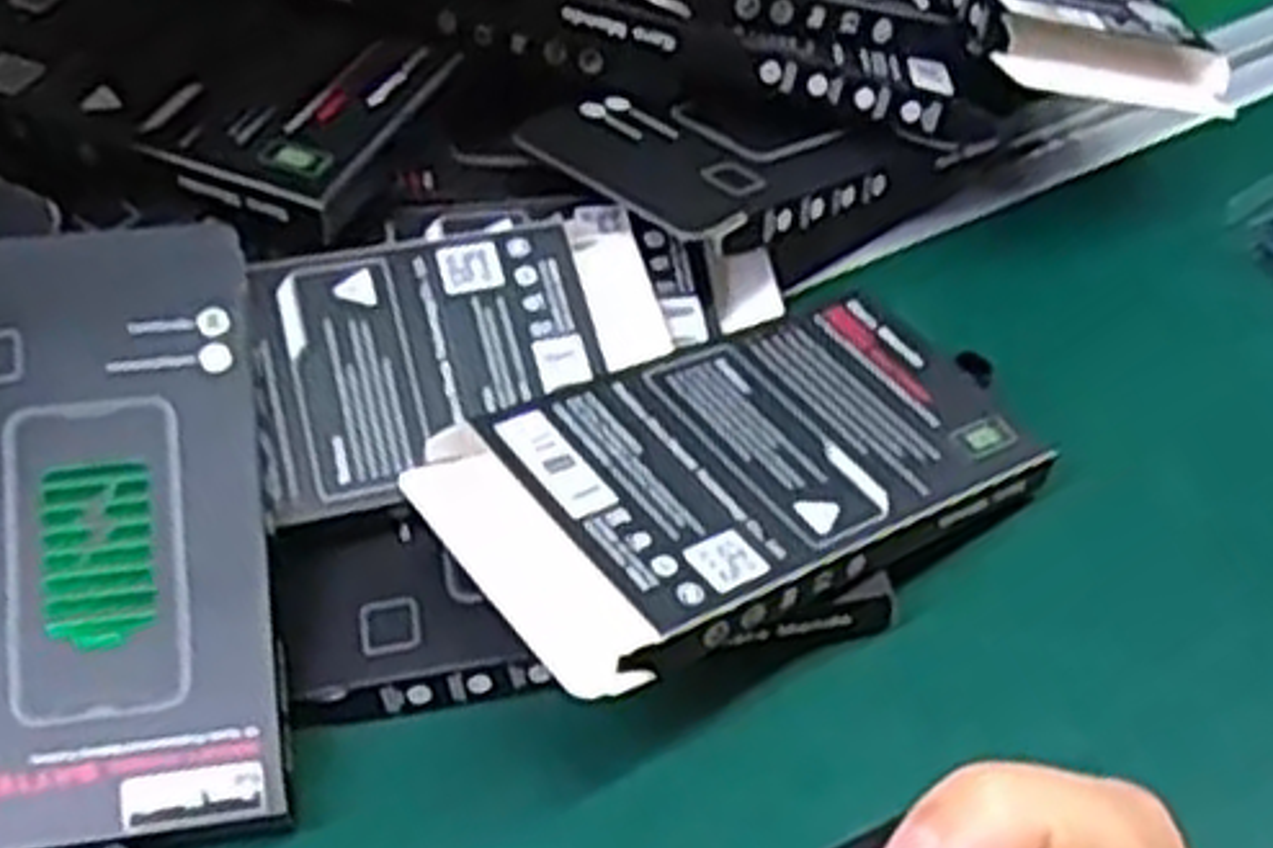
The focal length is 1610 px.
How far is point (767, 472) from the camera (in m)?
0.395
